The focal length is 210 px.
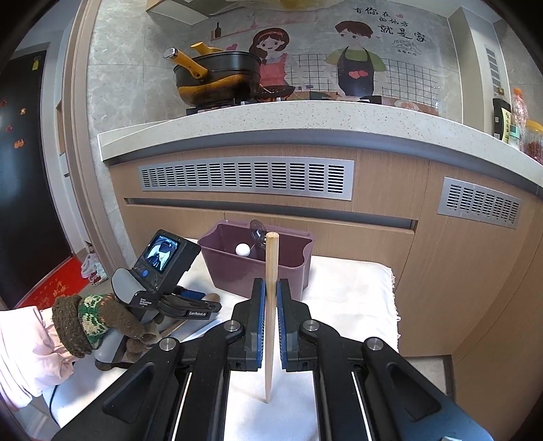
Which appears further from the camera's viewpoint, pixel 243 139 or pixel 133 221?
pixel 133 221

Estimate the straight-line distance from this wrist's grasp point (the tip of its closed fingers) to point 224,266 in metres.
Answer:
0.229

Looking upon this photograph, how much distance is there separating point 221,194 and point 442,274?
580mm

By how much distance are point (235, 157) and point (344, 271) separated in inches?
12.97

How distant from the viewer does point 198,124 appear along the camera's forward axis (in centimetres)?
38.6

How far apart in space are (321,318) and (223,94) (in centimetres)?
66.2

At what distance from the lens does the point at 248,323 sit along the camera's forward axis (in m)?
0.083

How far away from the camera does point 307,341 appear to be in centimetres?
7.3

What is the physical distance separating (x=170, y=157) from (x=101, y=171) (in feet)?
1.183

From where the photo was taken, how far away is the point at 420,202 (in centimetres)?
33.3

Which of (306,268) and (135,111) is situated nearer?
(306,268)

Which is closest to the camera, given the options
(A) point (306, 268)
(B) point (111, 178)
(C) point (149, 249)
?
(C) point (149, 249)

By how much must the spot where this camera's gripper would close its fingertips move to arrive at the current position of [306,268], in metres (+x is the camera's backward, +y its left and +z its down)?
(-0.210, -0.060, 0.028)

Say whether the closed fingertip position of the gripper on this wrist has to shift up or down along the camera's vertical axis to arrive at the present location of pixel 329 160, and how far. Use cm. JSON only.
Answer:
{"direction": "up", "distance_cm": 16.7}

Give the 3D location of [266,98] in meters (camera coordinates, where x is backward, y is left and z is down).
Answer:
(-0.837, 0.015, -0.612)

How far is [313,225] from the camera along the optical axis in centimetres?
44.0

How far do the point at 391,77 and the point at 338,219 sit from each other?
2.486 ft

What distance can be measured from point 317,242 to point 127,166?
2.046 ft

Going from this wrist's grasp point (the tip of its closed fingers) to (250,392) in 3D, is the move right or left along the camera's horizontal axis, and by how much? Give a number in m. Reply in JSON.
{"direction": "left", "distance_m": 0.026}

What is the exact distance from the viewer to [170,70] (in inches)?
28.24

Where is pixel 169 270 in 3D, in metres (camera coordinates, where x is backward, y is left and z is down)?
(-0.230, 0.122, 0.049)

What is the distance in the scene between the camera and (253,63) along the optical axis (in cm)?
53.0

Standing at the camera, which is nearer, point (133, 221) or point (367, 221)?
point (367, 221)

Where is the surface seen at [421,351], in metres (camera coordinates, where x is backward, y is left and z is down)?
(-0.523, -0.562, 0.453)

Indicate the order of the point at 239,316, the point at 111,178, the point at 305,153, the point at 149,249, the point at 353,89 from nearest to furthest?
the point at 239,316 < the point at 149,249 < the point at 305,153 < the point at 111,178 < the point at 353,89

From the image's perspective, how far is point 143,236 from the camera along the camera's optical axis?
26.63 inches

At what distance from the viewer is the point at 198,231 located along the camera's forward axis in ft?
1.847
